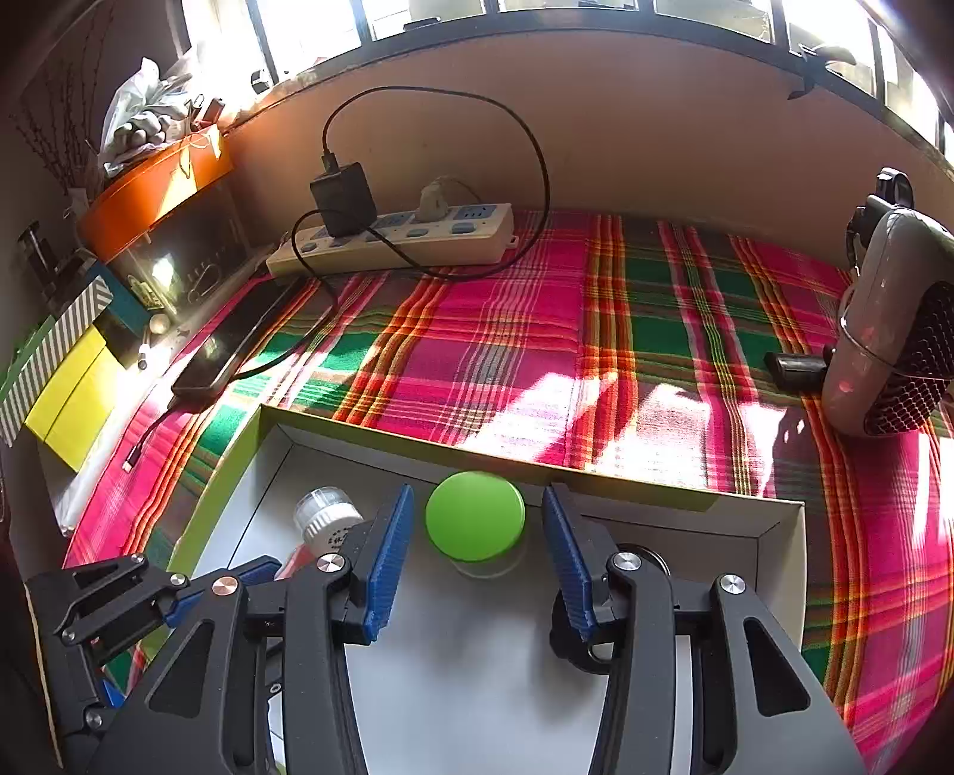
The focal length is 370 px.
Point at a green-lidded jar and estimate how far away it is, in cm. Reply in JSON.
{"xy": [475, 525], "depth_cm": 11.3}
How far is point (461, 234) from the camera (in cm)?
26.6
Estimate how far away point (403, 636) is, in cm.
11.8
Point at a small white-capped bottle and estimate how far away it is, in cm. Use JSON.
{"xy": [327, 512], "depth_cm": 12.8}
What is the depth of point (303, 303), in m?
0.296
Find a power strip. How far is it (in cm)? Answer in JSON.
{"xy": [405, 236], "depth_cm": 28.3}
